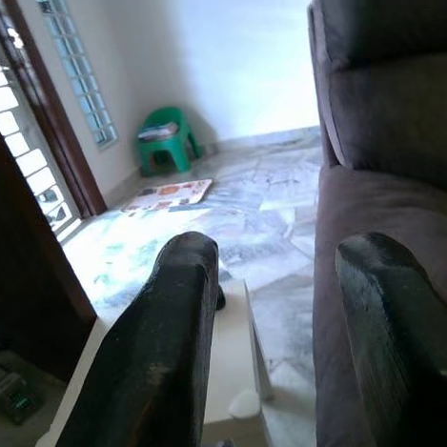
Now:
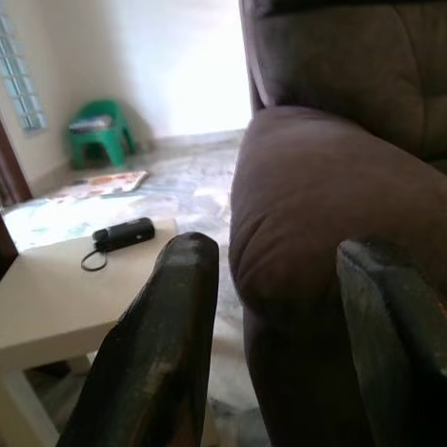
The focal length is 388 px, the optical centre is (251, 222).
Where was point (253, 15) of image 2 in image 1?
[327, 69]
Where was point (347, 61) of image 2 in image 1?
[439, 122]
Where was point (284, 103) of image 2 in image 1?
[363, 168]
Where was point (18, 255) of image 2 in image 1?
[97, 319]
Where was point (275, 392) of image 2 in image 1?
out of view
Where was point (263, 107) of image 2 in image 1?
[338, 164]
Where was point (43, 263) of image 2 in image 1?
hidden
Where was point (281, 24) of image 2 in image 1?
[360, 80]
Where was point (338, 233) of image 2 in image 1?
out of view
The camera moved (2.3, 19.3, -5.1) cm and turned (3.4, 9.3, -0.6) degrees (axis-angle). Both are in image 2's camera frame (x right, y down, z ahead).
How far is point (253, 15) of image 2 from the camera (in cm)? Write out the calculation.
In image 1: (327, 69)
Lens distortion: small
With the camera's turn undone = (327, 69) rotated by (-3.4, -9.3, 0.6) degrees = (264, 98)
Shift in y = 98 - 15 = 83 px
Pixels from centre = 98 - 222 = -124 px
Depth = (focal length * move down - pixels from centre * move ahead) / shift = (388 * 19.3 - (-124) * (-5.1)) / 83 = (7488.4 - 632.4) / 83 = 6856 / 83 = 82.6 cm
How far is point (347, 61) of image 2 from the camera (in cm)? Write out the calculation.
In image 1: (439, 122)
Lens distortion: small
With the camera's turn undone = (439, 122) rotated by (-3.4, -9.3, 0.6) degrees = (365, 153)
Shift in y = 153 - 61 = 92 px
Pixels from centre = 153 - 222 = -69 px
Depth = (focal length * move down - pixels from centre * move ahead) / shift = (388 * 19.3 - (-69) * (-5.1)) / 92 = (7488.4 - 351.9) / 92 = 7136.5 / 92 = 77.6 cm
